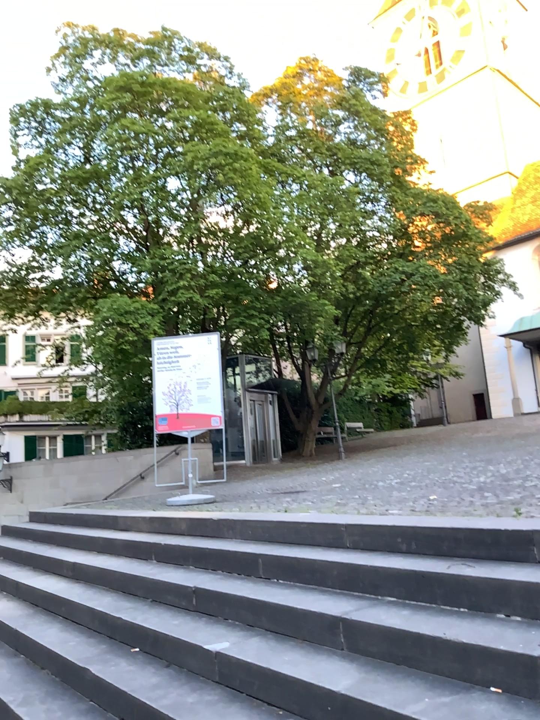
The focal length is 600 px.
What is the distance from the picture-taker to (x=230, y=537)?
429cm

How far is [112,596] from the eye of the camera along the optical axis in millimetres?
4156

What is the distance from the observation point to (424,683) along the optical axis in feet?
7.03

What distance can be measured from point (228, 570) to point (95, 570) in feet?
4.43

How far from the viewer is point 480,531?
2797 millimetres

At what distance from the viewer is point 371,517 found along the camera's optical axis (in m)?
3.47

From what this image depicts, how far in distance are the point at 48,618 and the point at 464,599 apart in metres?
3.09

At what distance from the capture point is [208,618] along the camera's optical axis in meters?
3.32

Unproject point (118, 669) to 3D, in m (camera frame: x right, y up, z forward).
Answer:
(-0.78, -1.64, 3.09)

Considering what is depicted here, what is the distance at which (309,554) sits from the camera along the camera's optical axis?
11.0 feet

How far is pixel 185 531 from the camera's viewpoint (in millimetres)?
4824

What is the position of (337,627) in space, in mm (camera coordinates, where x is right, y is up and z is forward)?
(301, -1206, 2619)

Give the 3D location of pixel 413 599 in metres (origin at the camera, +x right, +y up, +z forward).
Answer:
(0.66, -1.13, 2.72)

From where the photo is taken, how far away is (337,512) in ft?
13.0
